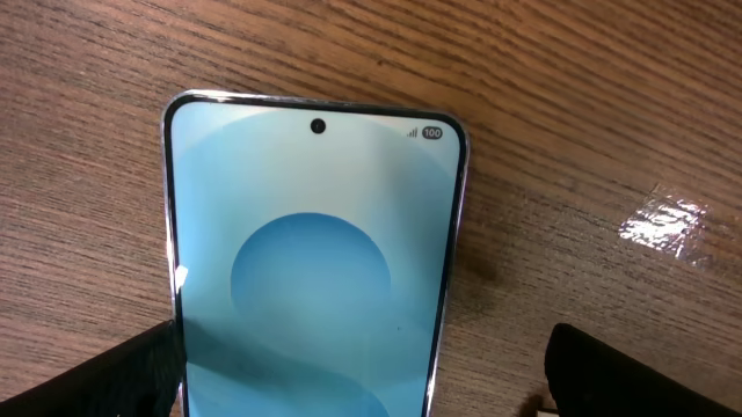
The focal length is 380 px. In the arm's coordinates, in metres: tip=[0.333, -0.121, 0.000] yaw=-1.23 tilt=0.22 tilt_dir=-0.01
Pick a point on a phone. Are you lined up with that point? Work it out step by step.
Phone: pixel (315, 184)
Spot straight below the gripper: (365, 324)
Error right in the image ≈ -0.013 m
Error up in the image ≈ 0.039 m
Image right, in the arm's axes = (cos(yaw), sin(yaw)) = (cos(-1.23), sin(-1.23)) = (0.334, -0.942)
Image up, in the arm's axes = (-sin(yaw), cos(yaw)) = (0.942, 0.334)
Move = error right × image right + error up × image up = -0.013 × (0.334, -0.942) + 0.039 × (0.942, 0.334) = (0.032, 0.025) m
Target = tip + move = (0.333, -0.121) + (0.032, 0.025) = (0.365, -0.096) m
Distance to move = √(0.032² + 0.025²) = 0.041 m
Lined up (within 0.02 m)? 0.041 ≥ 0.02, so no
